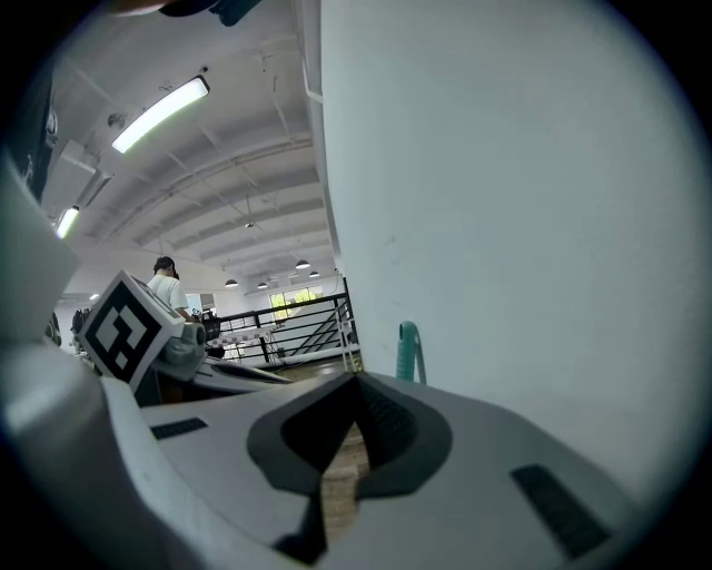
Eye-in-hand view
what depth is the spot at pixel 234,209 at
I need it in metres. 3.142
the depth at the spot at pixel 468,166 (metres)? 0.072
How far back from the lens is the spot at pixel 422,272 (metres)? 0.159
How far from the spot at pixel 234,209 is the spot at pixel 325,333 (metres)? 3.482
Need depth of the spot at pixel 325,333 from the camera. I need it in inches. 133.9
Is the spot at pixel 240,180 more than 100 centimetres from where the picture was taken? yes
